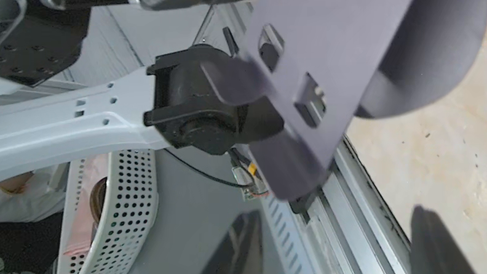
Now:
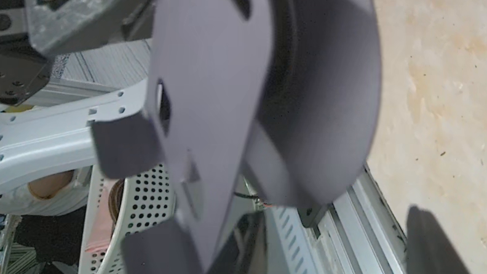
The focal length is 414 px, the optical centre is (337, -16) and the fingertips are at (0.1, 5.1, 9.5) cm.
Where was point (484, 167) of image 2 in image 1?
[466, 145]
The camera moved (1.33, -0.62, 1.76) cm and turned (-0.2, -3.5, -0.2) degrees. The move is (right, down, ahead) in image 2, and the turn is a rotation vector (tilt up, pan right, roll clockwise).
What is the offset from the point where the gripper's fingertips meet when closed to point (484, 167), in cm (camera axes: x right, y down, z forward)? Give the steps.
Match in image 1: (466, 145)
Lens distortion: small
With the camera's turn undone = (466, 145) rotated by (0.2, 3.5, 0.2) degrees = (494, 147)
Parallax in y = 147 - 167 = -20 px
Pixels from centre = 147 - (-16) = 163 px
Depth = (focal length · move down - pixels from centre · move ahead) / parallax = (414 · (-0.62) - 163 · 1.76) / (-20) = (-256.68 - 286.88) / (-20) = -543.56 / (-20) = 27.2 cm
Right of the camera ≈ 9.6 cm
Down from the camera ≈ 11.2 cm
From the fingertips = (right, down, depth) - fingertips = (9.6, 11.2, 27.2) - (0.1, 5.1, 9.5) = (9.5, 6.1, 17.7) cm
Would the fingertips close on that exact spot? no
